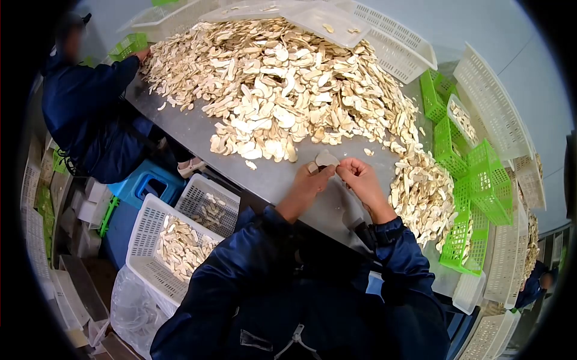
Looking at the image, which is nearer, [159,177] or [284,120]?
[284,120]

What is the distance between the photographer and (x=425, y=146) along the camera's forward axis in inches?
22.19

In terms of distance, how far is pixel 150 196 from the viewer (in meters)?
0.65

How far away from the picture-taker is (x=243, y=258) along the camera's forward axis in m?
0.33

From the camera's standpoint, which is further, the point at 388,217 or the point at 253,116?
the point at 253,116

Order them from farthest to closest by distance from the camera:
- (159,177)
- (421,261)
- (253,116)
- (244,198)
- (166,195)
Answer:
(166,195)
(159,177)
(244,198)
(253,116)
(421,261)

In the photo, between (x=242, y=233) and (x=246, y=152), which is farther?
(x=246, y=152)

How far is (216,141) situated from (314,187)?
28.2 centimetres

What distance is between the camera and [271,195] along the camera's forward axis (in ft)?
1.42

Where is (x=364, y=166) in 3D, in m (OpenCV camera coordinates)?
(0.139, -0.025, 0.371)

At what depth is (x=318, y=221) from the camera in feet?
1.40

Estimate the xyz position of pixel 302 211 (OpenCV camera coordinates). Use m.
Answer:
(0.008, 0.073, 0.398)

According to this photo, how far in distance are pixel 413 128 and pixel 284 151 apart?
468 mm

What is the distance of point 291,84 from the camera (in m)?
0.41

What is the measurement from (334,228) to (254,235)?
0.631 feet

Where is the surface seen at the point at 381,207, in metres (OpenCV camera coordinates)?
(0.163, 0.058, 0.332)

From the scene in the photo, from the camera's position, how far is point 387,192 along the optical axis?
480 millimetres

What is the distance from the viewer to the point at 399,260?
310 millimetres

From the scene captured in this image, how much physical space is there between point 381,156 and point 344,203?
0.20 m

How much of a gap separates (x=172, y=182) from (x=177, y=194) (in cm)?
11.5

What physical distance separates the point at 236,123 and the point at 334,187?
0.964 ft

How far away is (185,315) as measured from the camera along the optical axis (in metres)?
0.16

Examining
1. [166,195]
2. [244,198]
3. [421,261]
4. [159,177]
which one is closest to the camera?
[421,261]
